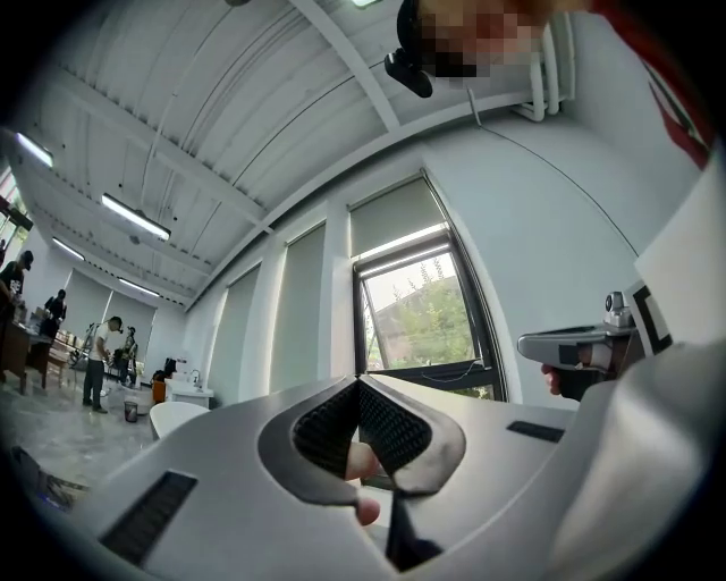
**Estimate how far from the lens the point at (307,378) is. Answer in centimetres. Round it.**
110

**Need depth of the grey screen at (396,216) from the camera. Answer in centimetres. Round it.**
121

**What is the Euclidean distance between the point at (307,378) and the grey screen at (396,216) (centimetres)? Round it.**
134

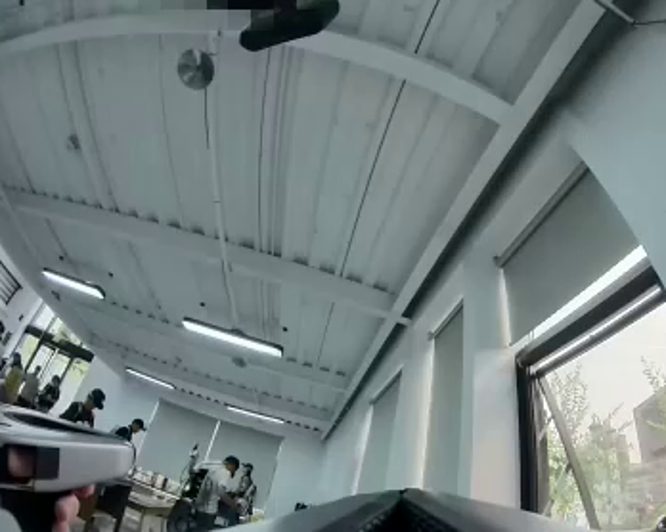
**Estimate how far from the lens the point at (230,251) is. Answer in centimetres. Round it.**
250

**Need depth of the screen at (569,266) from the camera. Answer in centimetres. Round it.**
93

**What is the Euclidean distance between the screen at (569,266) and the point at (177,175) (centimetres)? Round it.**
256

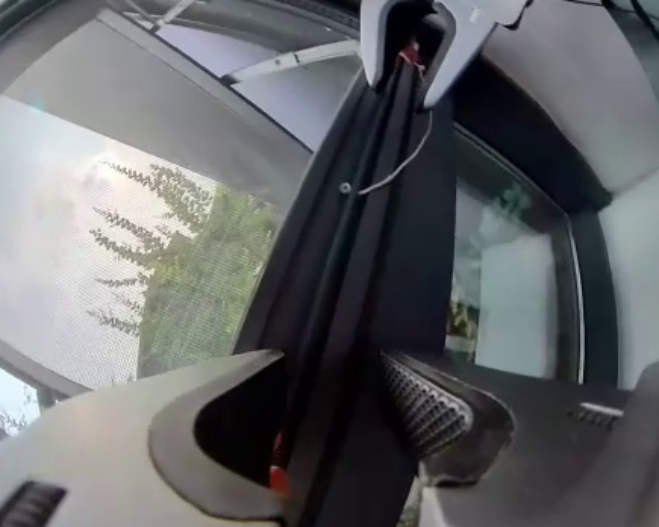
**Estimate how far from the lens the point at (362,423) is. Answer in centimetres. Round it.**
10

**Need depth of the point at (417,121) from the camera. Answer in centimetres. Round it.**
15

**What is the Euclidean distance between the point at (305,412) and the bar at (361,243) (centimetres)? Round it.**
9

